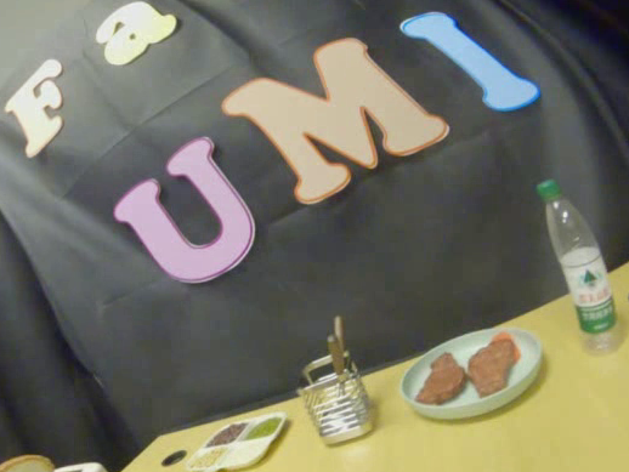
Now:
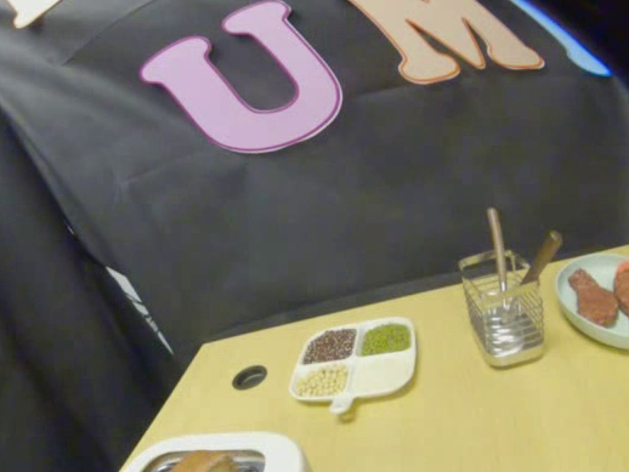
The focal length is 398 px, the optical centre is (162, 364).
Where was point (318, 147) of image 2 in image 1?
[241, 273]
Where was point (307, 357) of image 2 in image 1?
[209, 443]
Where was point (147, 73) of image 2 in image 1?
[118, 213]
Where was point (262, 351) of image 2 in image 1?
[189, 440]
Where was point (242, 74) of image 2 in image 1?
[182, 213]
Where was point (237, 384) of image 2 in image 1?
[165, 462]
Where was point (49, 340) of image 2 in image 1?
[39, 422]
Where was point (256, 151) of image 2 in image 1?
[196, 280]
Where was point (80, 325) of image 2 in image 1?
[65, 414]
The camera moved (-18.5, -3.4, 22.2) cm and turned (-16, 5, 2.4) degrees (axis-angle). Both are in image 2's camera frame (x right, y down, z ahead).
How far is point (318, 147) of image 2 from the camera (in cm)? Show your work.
Match in image 1: (241, 273)
Lens distortion: too large to triangulate
Depth ≈ 55.7 cm
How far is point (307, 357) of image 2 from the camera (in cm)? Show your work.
Match in image 1: (209, 443)
Lens distortion: too large to triangulate
Depth ≈ 56.5 cm
